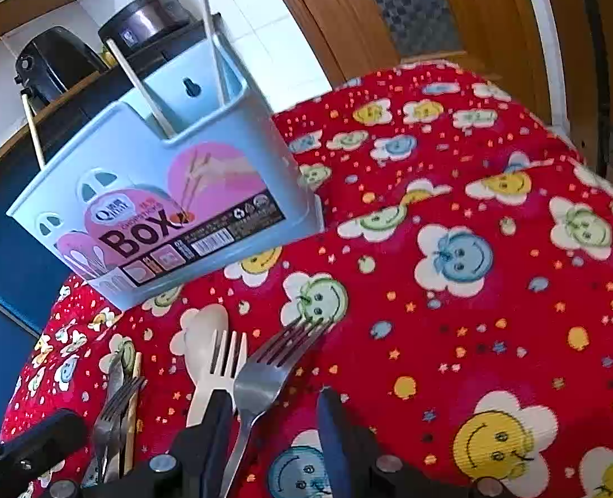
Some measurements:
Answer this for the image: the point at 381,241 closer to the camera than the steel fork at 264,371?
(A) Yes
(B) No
B
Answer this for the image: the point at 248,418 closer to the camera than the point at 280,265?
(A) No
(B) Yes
B
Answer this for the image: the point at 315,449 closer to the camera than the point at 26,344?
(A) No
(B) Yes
B
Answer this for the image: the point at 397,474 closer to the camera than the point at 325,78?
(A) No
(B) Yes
B
